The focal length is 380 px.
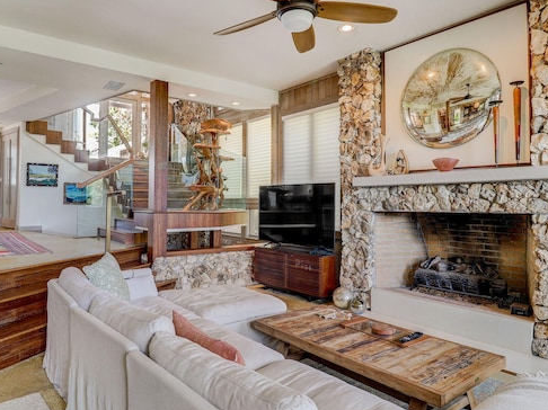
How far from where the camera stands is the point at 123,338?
1.68 m

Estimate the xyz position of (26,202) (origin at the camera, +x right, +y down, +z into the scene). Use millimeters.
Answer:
(-5262, -62, 7618)

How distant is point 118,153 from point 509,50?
8.15 m

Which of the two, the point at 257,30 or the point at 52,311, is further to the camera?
the point at 257,30

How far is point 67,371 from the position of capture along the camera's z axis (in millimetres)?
2344

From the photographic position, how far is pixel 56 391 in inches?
98.8

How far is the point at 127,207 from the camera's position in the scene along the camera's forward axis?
6437mm

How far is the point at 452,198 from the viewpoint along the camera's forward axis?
154 inches

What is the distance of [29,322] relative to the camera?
3212mm

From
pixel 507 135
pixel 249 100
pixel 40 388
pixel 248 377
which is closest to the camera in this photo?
pixel 248 377

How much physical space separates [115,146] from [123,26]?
5.90 meters

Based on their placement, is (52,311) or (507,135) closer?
(52,311)

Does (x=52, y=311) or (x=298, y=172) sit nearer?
(x=52, y=311)

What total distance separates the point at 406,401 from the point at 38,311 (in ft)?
10.4

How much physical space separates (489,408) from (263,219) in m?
4.34

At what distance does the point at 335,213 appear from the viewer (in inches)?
201

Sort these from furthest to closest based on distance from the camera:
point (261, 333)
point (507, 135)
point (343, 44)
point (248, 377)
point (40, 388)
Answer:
point (343, 44), point (507, 135), point (261, 333), point (40, 388), point (248, 377)

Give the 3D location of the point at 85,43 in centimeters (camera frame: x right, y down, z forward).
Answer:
(-219, -188, 417)

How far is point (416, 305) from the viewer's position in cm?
419

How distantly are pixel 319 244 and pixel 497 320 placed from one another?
2199 mm

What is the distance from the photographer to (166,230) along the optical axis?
499cm

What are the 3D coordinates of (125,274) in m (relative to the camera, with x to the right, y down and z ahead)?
(-1.41, 0.65, 3.48)

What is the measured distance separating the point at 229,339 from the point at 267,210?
3439 millimetres
